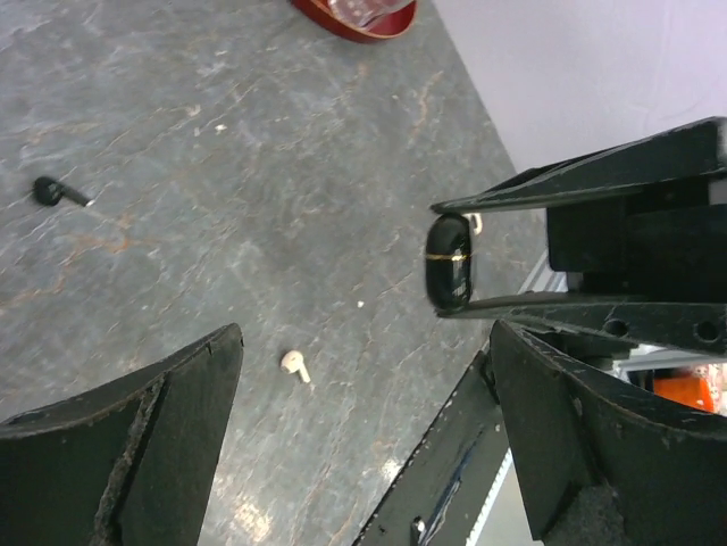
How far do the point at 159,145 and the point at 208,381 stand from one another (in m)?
0.279

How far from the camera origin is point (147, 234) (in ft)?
1.029

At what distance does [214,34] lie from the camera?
39.5 centimetres

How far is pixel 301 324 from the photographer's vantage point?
385 millimetres

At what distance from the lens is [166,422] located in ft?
0.307

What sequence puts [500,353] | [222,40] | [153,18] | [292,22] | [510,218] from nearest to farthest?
1. [500,353]
2. [153,18]
3. [222,40]
4. [292,22]
5. [510,218]

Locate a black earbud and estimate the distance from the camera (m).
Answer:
[51, 191], 0.272 m

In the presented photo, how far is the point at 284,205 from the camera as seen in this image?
0.404m

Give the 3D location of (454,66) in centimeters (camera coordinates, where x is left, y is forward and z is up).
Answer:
(-13.5, 70.1, 33.0)

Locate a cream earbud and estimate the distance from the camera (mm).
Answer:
[297, 364], 361 mm

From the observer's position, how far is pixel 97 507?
7.0 centimetres

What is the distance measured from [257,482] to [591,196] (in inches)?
11.45

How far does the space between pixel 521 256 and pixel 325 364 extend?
0.429 metres

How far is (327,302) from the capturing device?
41.1 cm

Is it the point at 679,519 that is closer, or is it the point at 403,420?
the point at 679,519

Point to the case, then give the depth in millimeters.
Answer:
(449,262), 196 millimeters

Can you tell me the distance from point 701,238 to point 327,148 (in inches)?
13.76

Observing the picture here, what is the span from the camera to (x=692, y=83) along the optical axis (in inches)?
24.14

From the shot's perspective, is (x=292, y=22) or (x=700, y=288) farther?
(x=292, y=22)

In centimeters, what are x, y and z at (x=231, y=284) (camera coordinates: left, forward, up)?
(10.9, 34.9, -0.8)
